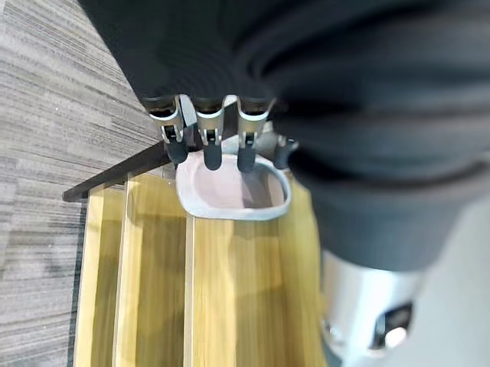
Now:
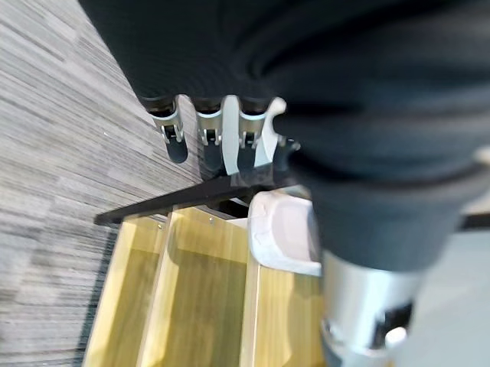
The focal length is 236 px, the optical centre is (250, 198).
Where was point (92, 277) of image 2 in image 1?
[72, 249]
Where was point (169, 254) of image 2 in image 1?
[130, 220]
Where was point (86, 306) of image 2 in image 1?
[73, 275]
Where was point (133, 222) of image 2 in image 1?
[100, 195]
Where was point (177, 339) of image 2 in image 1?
[150, 291]
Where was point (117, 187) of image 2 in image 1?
[80, 163]
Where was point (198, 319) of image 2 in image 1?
[169, 273]
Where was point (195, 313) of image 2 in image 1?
[165, 268]
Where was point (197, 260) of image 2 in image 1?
[161, 221]
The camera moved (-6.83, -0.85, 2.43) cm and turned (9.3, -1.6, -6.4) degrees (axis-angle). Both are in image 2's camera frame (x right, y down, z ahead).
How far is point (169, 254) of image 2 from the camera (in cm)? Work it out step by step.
In image 1: (130, 220)
Lens distortion: small
Corrected for the turn = (130, 220) rotated by (-9.3, 1.6, 6.4) degrees = (132, 245)
Disparity in x = 132 - 169 = -37 px
Pixels from centre = 132 - 250 = -118 px
Depth = (focal length · move right - pixels from centre · move ahead) / disparity = (236 · (-6.83) - (-118) · 2.43) / (-37) = (-1611.88 - (-286.74)) / (-37) = -1325.14 / (-37) = 35.8 cm
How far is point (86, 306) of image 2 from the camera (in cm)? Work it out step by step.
In image 1: (73, 275)
Lens distortion: small
Corrected for the turn = (73, 275) rotated by (-9.3, 1.6, 6.4) degrees = (63, 296)
Disparity in x = 63 - 86 = -23 px
Pixels from centre = 63 - 250 = -187 px
Depth = (focal length · move right - pixels from centre · move ahead) / disparity = (236 · (-6.83) - (-187) · 2.43) / (-23) = (-1611.88 - (-454.41)) / (-23) = -1157.47 / (-23) = 50.3 cm
